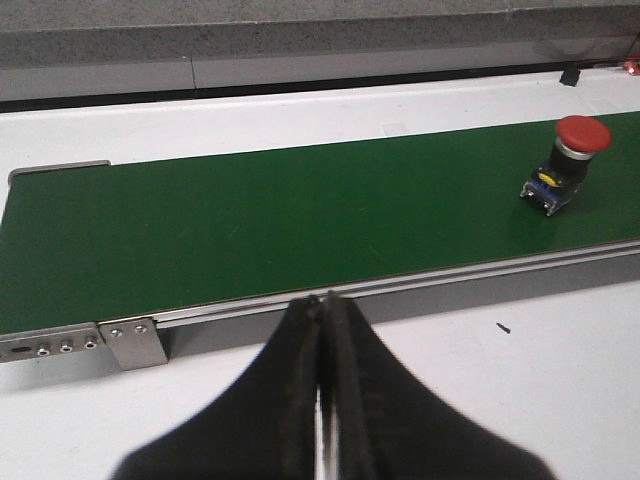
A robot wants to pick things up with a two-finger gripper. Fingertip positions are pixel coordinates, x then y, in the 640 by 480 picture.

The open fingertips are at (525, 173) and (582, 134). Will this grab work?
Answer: Yes

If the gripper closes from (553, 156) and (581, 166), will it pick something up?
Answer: No

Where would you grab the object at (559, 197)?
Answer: [[529, 145], [606, 178]]

